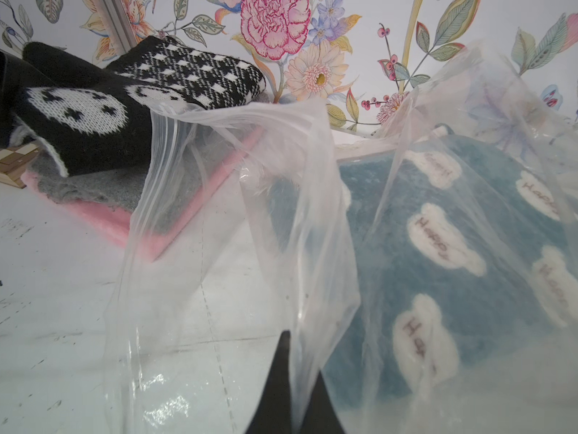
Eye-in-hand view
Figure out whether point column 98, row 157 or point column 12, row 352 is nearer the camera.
Point column 98, row 157
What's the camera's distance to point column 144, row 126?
0.222 metres
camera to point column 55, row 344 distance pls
0.248 metres
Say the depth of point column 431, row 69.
0.404 metres
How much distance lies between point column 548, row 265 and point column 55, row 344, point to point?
0.458 metres
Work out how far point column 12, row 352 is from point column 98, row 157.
0.207 metres
